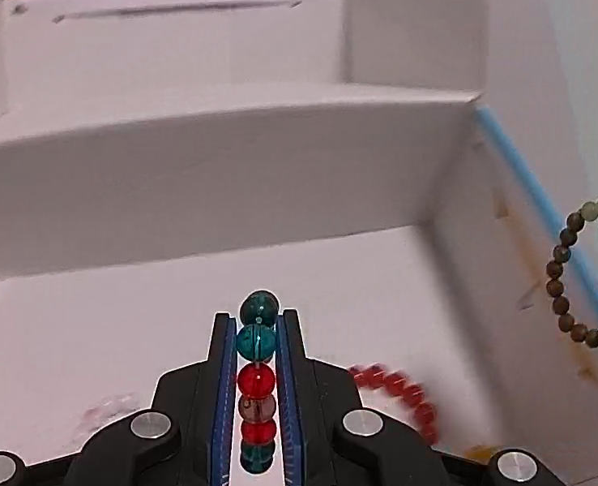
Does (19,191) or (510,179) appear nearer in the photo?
(19,191)

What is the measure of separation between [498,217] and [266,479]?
7.96 inches

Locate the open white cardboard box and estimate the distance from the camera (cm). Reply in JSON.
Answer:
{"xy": [193, 199], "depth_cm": 29.1}

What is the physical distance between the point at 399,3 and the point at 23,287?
1.179 ft

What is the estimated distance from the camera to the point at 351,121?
0.28m

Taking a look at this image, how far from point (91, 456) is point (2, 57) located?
444 millimetres

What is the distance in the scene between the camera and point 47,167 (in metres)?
0.24

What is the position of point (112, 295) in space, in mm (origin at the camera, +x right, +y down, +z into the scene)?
(-121, 35, 309)

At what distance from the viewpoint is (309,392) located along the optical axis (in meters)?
0.09

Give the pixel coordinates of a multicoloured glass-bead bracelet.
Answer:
(258, 376)

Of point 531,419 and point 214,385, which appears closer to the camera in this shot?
point 214,385

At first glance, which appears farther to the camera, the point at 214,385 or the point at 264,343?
the point at 264,343

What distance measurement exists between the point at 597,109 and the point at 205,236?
53.1cm

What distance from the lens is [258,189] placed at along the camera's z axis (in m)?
0.30

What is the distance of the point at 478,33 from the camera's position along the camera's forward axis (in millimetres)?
279

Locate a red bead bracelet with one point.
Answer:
[399,389]

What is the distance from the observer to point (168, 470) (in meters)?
0.07

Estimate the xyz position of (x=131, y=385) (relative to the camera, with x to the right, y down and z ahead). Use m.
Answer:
(-0.098, 0.086, 0.276)

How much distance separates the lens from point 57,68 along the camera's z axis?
406 mm

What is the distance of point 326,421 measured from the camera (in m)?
0.08
